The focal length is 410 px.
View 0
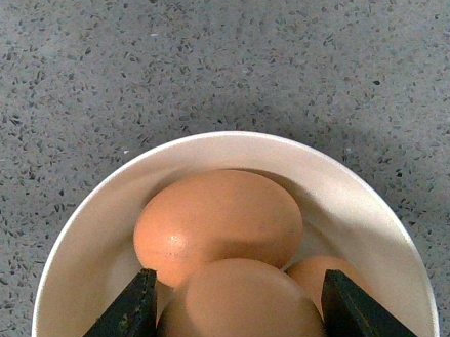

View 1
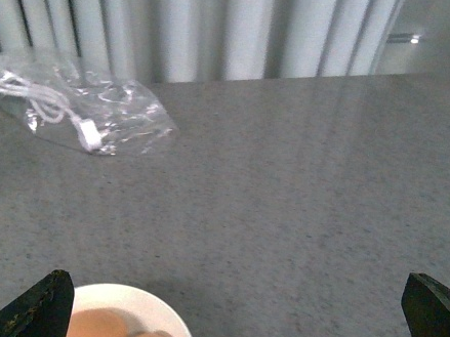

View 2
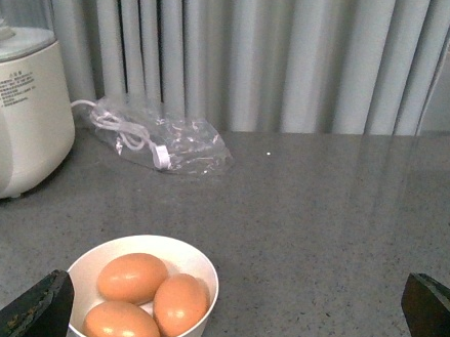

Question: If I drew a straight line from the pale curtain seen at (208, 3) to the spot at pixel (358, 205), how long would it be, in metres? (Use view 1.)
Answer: About 0.327 metres

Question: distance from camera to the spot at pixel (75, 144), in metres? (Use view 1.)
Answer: About 0.446 metres

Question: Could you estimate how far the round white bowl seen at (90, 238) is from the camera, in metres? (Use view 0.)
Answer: About 0.127 metres

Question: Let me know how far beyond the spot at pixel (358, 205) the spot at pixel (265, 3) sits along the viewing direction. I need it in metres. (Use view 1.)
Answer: About 0.127 metres

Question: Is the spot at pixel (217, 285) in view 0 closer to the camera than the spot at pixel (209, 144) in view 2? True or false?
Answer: True

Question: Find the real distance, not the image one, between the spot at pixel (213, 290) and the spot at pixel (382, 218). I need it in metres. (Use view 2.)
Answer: About 0.257 metres

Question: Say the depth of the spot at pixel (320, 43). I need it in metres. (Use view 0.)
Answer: About 0.192 metres

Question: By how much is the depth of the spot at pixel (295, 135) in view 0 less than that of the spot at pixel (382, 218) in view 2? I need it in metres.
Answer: 0.298 metres

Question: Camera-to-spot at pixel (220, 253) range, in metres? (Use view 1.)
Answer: About 0.350 metres

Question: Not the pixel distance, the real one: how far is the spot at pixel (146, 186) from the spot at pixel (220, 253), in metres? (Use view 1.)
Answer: About 0.112 metres

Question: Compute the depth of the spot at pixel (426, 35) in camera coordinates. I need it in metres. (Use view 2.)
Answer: About 0.636 metres

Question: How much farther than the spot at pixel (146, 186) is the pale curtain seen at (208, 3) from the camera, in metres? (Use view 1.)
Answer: About 0.139 metres

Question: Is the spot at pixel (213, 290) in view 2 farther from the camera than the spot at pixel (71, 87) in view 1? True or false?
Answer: False

